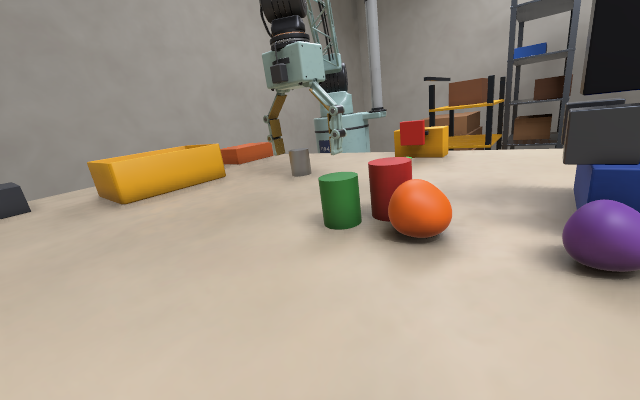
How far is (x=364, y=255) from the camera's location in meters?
0.293

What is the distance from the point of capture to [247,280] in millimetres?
275

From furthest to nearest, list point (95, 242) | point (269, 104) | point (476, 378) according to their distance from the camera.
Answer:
point (269, 104), point (95, 242), point (476, 378)

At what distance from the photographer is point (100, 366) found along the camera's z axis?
7.59 inches

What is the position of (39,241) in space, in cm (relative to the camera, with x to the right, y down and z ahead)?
(-47.4, 7.0, 47.5)

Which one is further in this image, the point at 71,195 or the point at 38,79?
the point at 38,79

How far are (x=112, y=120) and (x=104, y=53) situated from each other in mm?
559

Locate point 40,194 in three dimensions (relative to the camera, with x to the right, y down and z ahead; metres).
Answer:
(-2.173, -0.043, 2.186)

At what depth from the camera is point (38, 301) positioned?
0.940ft

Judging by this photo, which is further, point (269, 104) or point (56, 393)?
point (269, 104)

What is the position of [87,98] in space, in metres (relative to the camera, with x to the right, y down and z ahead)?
(-1.949, -0.851, 2.356)

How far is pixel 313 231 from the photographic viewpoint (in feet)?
1.212

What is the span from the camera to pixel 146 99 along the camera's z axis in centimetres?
269.8

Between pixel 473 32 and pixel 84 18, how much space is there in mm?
4880

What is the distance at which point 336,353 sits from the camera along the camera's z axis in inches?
7.03

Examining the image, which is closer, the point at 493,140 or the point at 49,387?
the point at 49,387

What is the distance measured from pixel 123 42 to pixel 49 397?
322.0cm

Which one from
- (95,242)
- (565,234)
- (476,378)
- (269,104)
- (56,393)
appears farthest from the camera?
(269,104)

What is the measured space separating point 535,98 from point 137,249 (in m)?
4.099

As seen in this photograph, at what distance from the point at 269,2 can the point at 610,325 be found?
0.689 metres

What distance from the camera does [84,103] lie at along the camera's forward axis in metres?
2.343

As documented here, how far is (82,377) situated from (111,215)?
488 mm

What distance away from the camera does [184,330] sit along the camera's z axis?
217 millimetres
